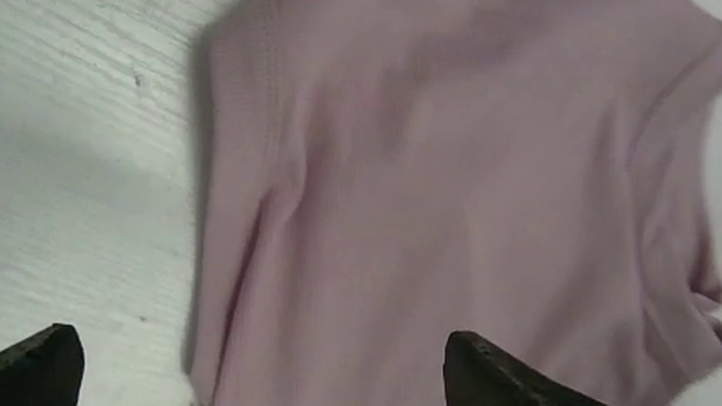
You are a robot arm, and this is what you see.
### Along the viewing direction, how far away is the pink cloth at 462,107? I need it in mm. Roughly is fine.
approx. 294 mm

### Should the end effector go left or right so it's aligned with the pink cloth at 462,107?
right

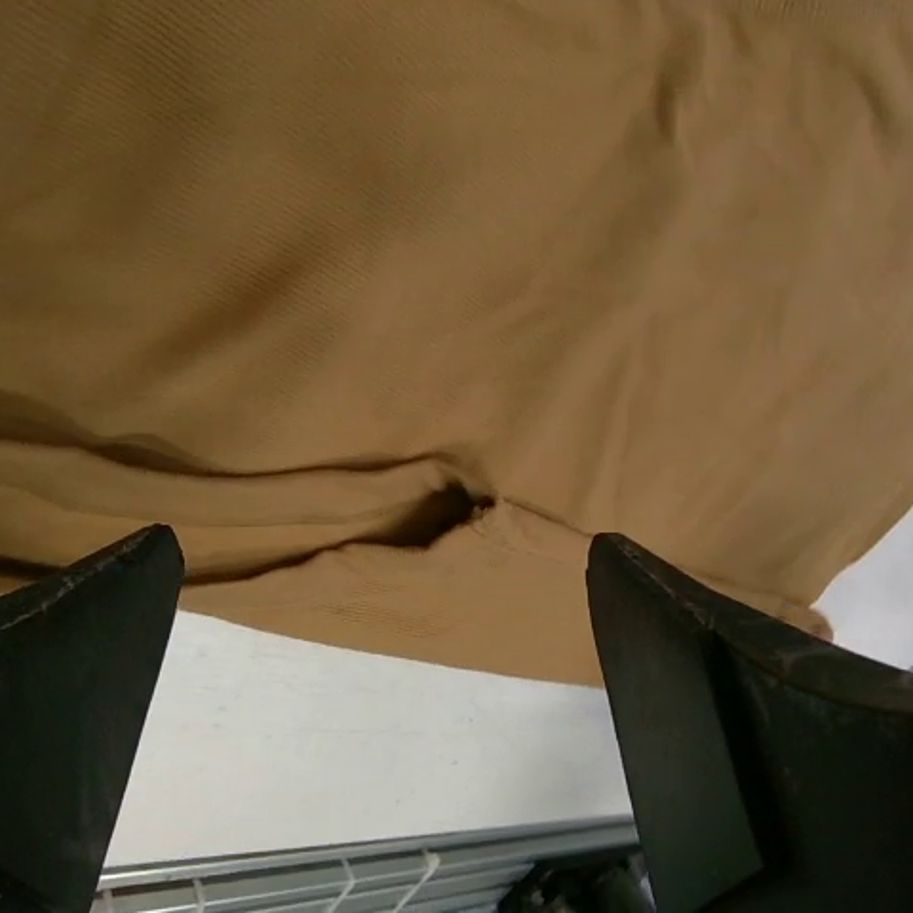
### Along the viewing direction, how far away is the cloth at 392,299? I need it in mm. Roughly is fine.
approx. 208 mm

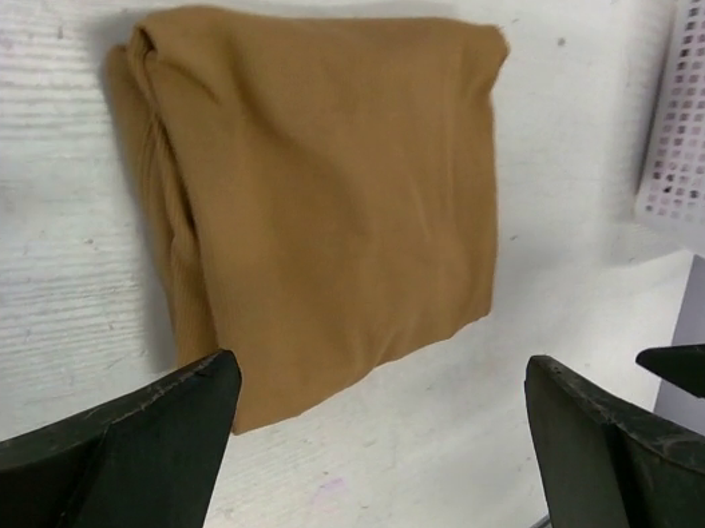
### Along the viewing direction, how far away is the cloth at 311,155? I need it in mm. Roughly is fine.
approx. 225 mm

